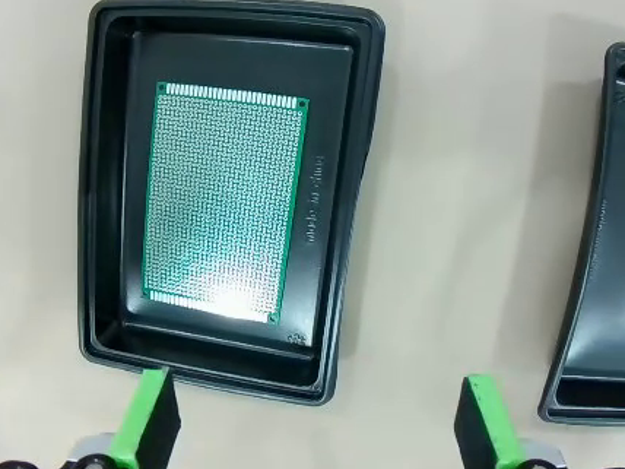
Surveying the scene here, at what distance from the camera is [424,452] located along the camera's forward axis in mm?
288

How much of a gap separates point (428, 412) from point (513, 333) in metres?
0.066

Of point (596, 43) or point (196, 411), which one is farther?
point (196, 411)

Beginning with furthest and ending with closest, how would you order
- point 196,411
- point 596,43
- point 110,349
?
point 196,411 > point 110,349 > point 596,43

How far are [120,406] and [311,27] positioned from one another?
252mm

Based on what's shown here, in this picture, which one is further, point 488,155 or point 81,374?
point 81,374

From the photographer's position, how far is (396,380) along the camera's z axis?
10.99 inches

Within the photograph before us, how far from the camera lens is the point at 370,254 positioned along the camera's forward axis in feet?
0.870

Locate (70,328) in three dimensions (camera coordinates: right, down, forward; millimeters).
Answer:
(-150, 58, 297)

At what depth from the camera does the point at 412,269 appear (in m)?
0.264

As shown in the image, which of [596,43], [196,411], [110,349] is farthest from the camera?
[196,411]

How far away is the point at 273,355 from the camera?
27.7cm

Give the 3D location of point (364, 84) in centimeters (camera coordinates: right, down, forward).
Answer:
(2.2, -6.5, 21.9)

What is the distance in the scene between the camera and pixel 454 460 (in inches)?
11.32

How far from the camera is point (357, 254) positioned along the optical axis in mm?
266

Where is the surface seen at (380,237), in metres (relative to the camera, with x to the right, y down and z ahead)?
(0.034, 0.001, 0.262)

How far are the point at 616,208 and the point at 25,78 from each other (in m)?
0.338

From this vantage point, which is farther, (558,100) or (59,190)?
(59,190)

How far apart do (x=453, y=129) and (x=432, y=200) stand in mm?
37

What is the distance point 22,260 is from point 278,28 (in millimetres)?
209

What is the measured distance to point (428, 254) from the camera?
262 mm

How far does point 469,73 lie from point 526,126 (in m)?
0.039

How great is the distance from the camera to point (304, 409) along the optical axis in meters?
0.290
